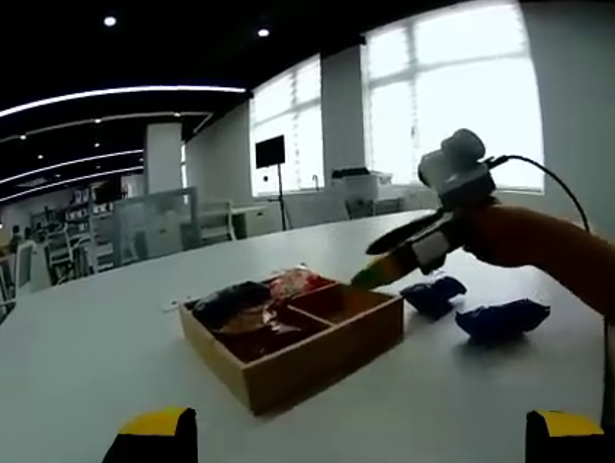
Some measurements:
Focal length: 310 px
The distance between the lens and pixel x=465, y=437 is 6 in.
Relative to pixel x=377, y=57, pixel x=218, y=115 is further back by 106 in.
Measured from the camera, pixel x=559, y=420 is 2 in away.
Pixel x=448, y=229 has a depth from the camera of 11 in.
Of the two, pixel x=460, y=168 and pixel x=287, y=428, the one nearest the camera is pixel x=287, y=428.
The 3D distance between pixel x=460, y=168 and pixel x=377, y=57 comes to 122 in.
